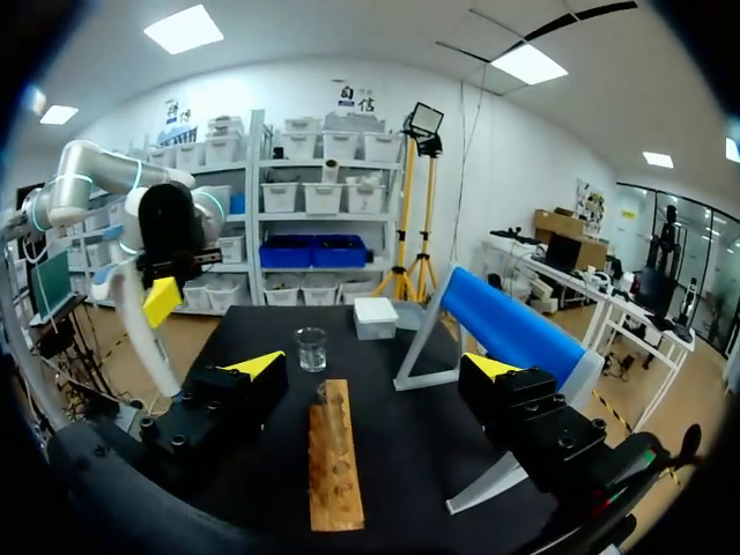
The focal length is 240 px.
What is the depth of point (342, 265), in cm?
190.3
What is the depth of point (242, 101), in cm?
174.7
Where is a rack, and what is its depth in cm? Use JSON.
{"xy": [337, 464], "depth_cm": 22.0}
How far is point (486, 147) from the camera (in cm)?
238.1
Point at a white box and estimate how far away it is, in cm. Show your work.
Position in the image: (376, 318)
Opposite edges: (354, 319), (398, 319)
Apparent size = 398 − 354 = 44 px
Real size ≈ 11.4 cm
Depth = focal length × real size / apparent size = 240 × 11.4 / 44 = 62.2 cm
